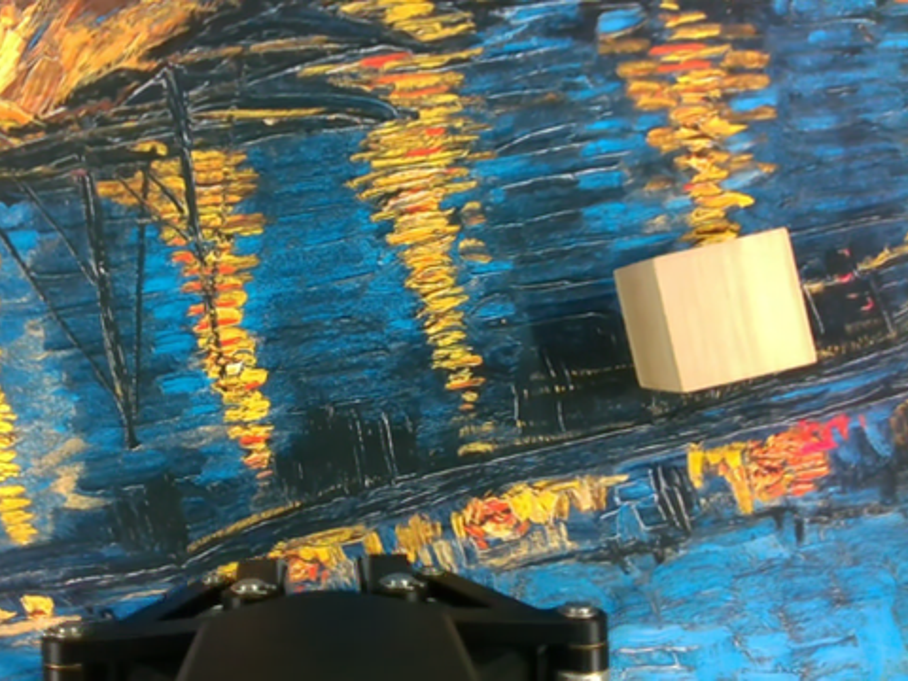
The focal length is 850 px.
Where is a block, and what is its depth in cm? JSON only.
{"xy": [712, 296], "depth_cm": 37.4}
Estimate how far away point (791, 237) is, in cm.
42.9
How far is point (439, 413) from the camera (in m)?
0.436
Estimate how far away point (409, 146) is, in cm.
43.8
